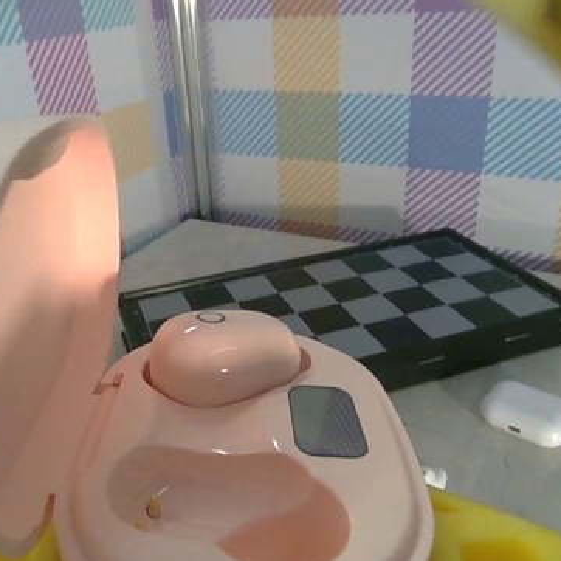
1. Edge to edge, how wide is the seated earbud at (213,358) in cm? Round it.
2
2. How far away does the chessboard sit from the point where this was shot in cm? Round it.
51
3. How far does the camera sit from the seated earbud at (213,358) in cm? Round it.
8
